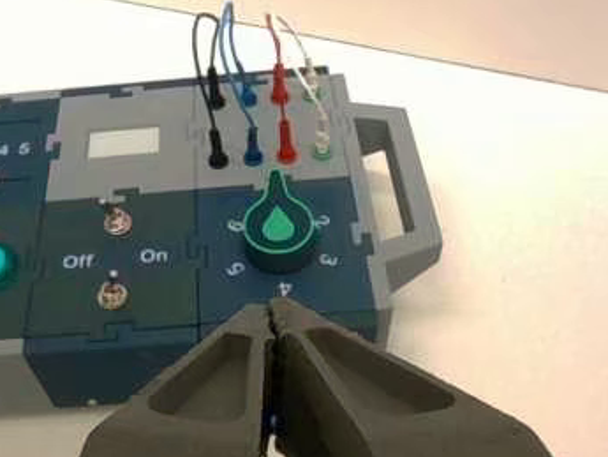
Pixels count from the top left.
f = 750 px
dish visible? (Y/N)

N

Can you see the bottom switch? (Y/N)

Y

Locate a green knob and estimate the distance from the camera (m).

column 277, row 224, 0.44 meters

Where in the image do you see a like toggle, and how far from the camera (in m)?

column 111, row 224, 0.46 meters

